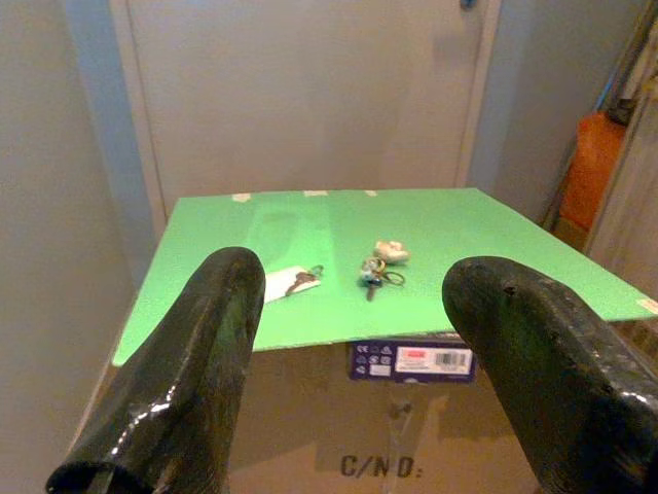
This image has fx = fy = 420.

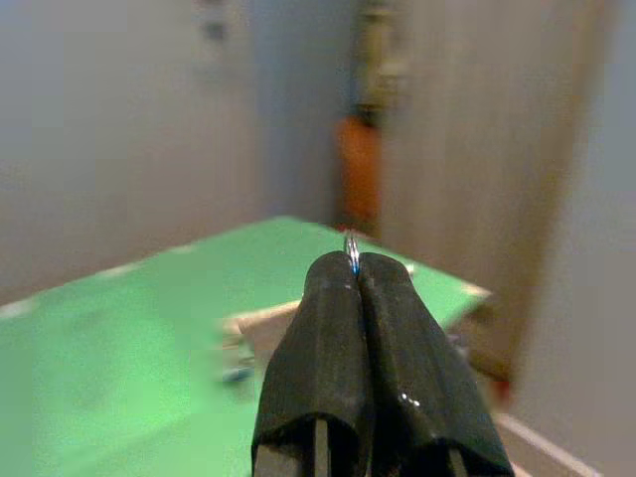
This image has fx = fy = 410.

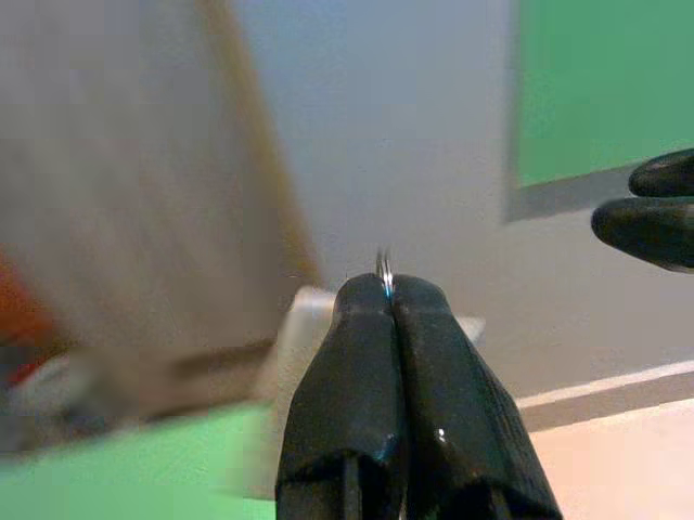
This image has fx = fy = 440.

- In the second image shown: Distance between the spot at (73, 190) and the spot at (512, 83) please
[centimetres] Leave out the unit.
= 93.3
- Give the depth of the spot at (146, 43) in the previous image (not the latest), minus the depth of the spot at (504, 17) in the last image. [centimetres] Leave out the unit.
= 36.4
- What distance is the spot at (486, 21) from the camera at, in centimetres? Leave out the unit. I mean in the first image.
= 104.3
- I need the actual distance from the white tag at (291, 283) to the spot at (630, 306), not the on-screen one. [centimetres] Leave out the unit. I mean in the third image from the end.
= 39.5
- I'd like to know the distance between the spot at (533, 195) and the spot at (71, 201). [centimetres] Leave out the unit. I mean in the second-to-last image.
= 97.3
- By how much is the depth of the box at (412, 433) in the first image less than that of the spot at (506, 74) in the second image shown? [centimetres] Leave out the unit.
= 24.1
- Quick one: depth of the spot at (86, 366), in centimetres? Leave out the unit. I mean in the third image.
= 90.1
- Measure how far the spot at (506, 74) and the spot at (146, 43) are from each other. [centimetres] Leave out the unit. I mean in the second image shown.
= 74.6
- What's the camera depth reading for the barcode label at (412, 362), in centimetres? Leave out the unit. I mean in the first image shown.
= 40.4
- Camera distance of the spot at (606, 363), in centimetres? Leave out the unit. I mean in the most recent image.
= 83.1
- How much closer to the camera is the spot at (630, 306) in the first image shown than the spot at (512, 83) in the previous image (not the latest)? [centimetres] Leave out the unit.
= 35.4
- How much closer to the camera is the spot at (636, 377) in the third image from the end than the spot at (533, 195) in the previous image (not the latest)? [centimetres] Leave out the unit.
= 80.9
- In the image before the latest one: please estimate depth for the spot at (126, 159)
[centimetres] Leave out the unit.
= 88.2
